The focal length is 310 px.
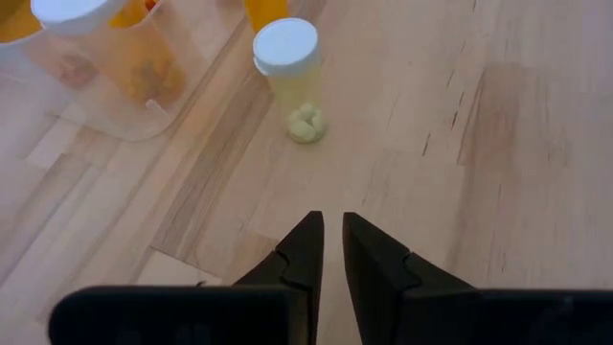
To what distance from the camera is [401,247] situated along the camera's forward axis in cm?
7.7

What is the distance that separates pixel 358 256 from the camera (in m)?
0.08

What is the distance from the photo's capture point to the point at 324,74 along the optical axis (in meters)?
0.19

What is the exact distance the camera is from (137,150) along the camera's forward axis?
18.7 centimetres

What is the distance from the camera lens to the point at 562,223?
13.5cm

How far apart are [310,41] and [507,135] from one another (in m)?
0.11

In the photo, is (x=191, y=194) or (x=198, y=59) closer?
(x=191, y=194)

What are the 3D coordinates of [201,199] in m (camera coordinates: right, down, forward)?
(-0.058, 0.013, 0.167)

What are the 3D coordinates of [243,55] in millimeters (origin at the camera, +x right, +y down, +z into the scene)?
(-44, -82, 211)

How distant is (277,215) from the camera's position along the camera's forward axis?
0.514 feet

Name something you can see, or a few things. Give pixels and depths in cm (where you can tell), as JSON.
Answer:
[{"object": "narrow bottle", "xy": [290, 74], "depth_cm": 12.1}, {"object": "clear tray", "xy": [144, 108]}]

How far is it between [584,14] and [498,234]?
0.502ft

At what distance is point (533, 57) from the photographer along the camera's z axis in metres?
0.18

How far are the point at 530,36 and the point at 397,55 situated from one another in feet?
0.25

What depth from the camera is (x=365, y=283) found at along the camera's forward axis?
0.08 m

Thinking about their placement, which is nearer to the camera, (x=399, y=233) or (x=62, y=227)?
(x=399, y=233)

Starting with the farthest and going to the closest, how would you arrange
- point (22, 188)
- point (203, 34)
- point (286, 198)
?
point (203, 34) > point (22, 188) > point (286, 198)

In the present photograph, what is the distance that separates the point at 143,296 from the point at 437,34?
0.21 metres
